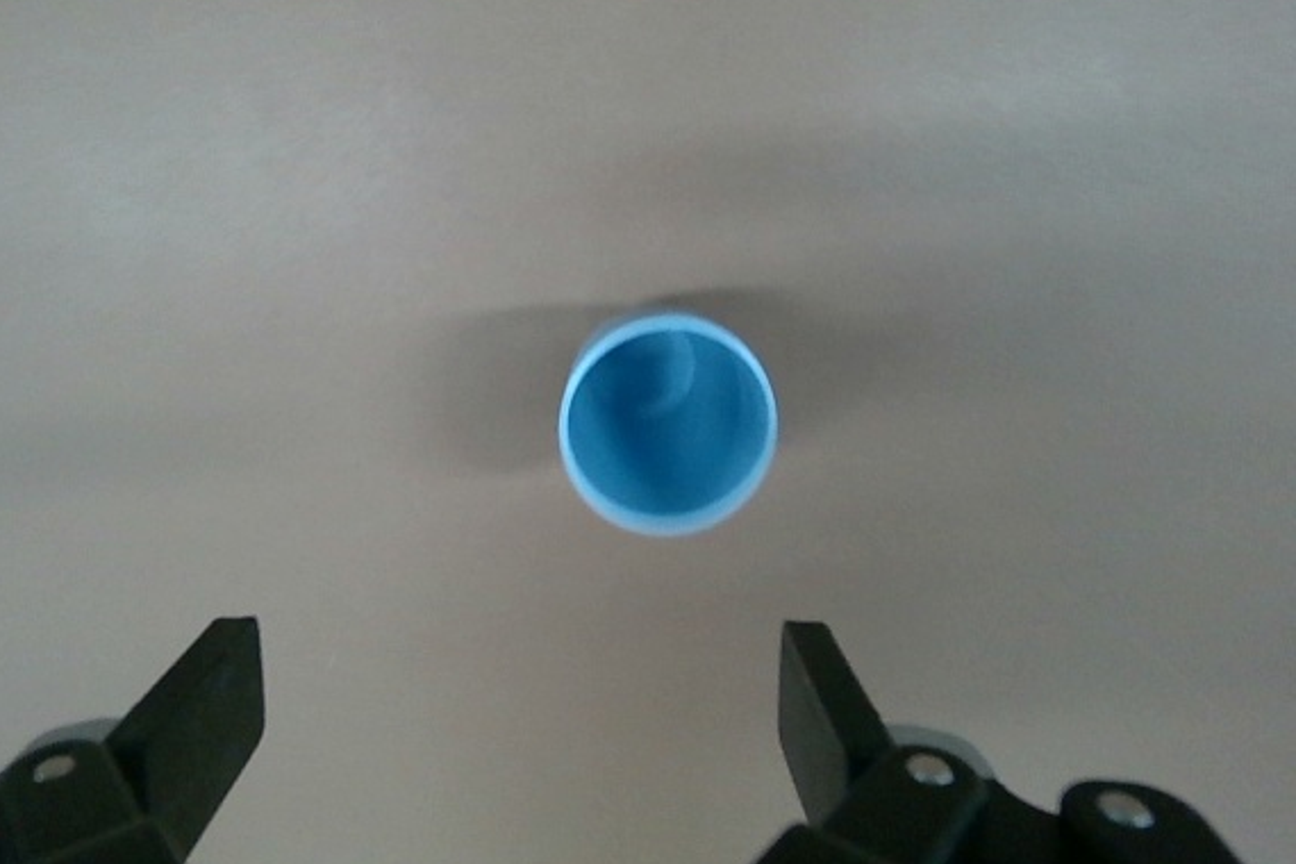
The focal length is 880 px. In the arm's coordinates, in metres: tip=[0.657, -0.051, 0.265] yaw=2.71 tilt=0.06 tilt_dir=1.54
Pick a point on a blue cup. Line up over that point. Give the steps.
Blue cup: pixel (667, 414)
Going straight down, the gripper lands at: (540, 394)
Error right in the picture ~ 0.058 m
Error up in the picture ~ -0.009 m
Picture right, in the arm's axes = (cos(yaw), sin(yaw)) = (cos(2.71), sin(2.71)) = (-0.908, 0.418)
Picture up, in the arm's axes = (-sin(yaw), cos(yaw)) = (-0.418, -0.908)
Move = error right * picture right + error up * picture up = 0.058 * (-0.908, 0.418) + (-0.009) * (-0.418, -0.908) = (-0.049, 0.032) m
Goal = tip + move = (0.657, -0.051) + (-0.049, 0.032) = (0.608, -0.019) m
Distance to move = sqrt((-0.049)**2 + 0.032**2) = 0.059 m
Lined up before moving (within 0.02 m)? 0.059 >= 0.02, so no
